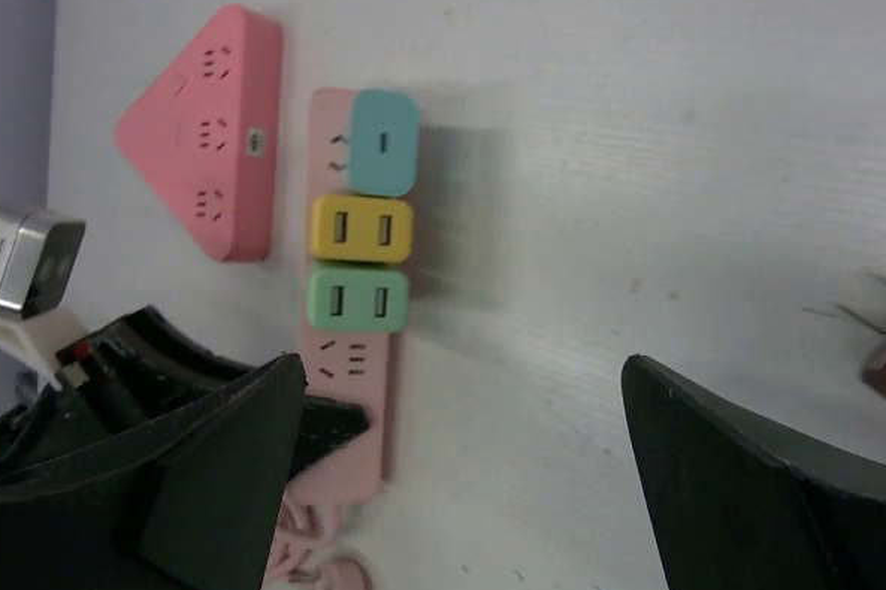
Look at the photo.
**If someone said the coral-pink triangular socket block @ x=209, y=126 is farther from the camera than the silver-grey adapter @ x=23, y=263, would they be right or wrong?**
right

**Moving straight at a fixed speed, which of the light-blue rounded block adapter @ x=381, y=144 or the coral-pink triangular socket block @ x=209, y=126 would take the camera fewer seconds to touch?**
the light-blue rounded block adapter

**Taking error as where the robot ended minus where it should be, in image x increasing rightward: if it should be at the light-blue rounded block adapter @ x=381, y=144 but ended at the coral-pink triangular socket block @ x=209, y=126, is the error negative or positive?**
negative

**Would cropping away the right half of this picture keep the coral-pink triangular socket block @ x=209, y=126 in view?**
yes

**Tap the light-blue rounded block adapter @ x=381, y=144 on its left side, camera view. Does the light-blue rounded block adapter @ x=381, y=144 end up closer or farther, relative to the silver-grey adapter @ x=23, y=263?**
farther

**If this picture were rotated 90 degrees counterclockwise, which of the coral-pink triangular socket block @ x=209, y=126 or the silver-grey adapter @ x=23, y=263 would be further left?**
the coral-pink triangular socket block

